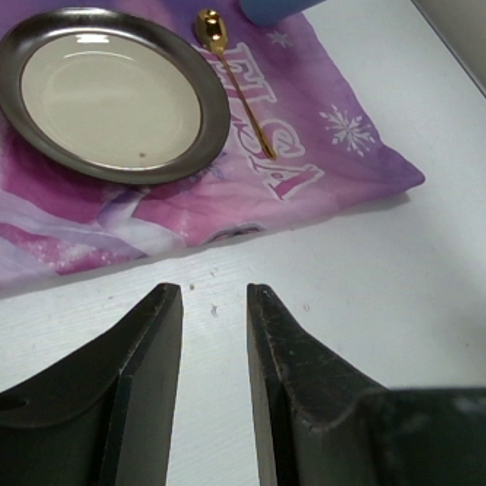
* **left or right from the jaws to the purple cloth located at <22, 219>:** Left.
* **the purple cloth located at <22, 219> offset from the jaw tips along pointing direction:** 21 centimetres.
